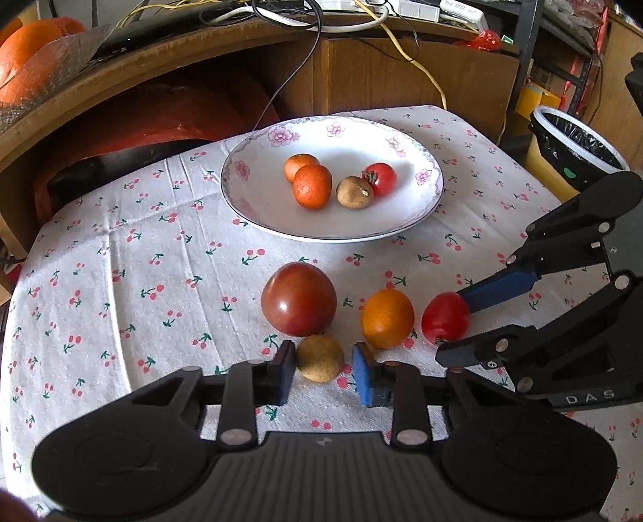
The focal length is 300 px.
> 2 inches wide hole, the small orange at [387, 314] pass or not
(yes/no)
yes
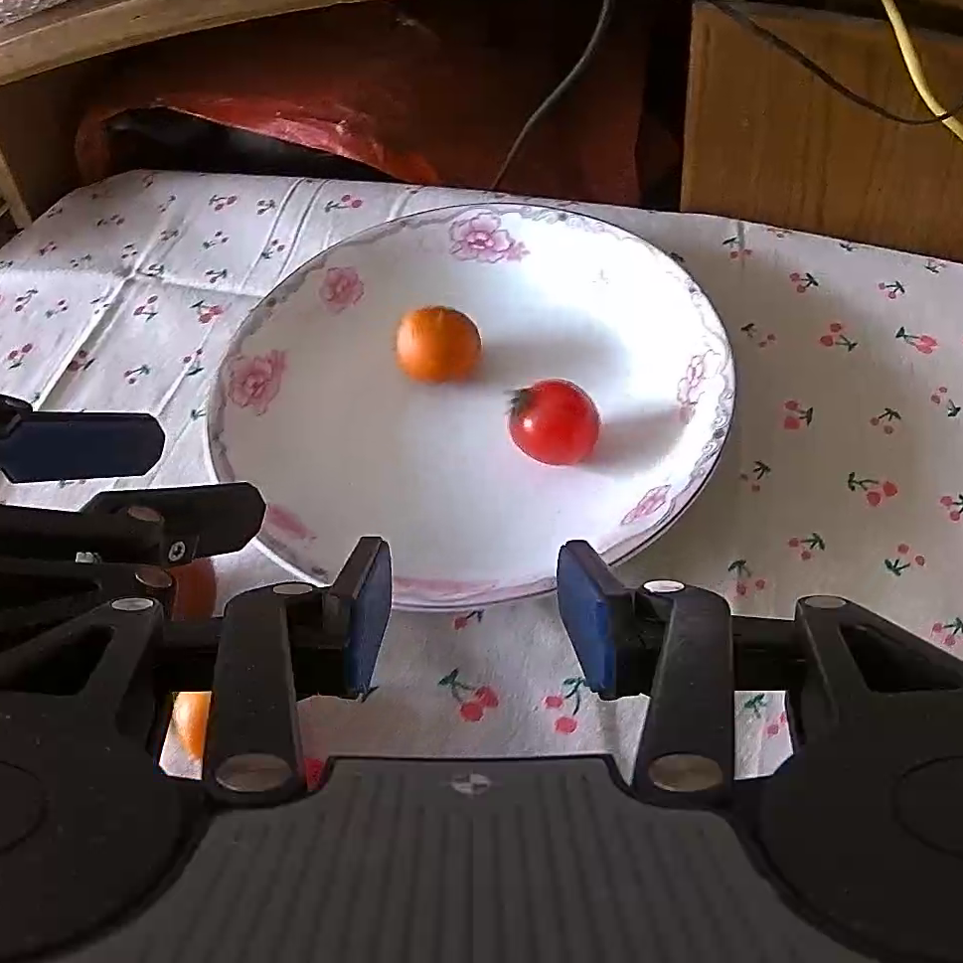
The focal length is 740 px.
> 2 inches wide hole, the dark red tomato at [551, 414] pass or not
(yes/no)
yes
